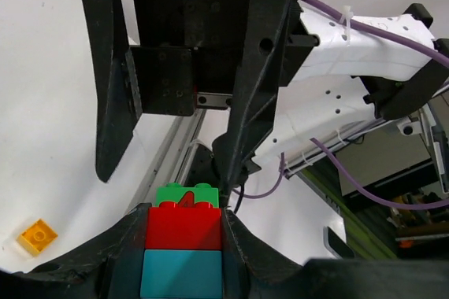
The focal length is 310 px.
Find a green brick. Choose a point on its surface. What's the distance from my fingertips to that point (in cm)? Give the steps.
Where the fingertips would meet: pixel (184, 214), depth: about 14.9 cm
Green brick: pixel (173, 192), depth: about 15.9 cm
Forward = object depth - fingertip depth = 15.9 - 14.9 = 1.0 cm
Right of the fingertips: about -0.6 cm
Down from the fingertips: about -1.0 cm
Distance = sqrt(forward^2 + right^2 + down^2) = sqrt(1.0^2 + (-0.6)^2 + (-1.0)^2) = 1.5 cm
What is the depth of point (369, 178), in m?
3.352
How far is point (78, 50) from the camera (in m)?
0.587
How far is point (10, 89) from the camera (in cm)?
45.7
